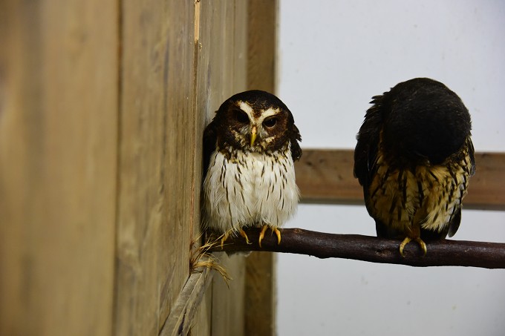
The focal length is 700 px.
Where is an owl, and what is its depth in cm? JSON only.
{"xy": [415, 161], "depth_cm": 99.2}
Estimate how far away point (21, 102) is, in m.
0.508
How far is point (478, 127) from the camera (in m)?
1.429
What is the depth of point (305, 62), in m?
1.443
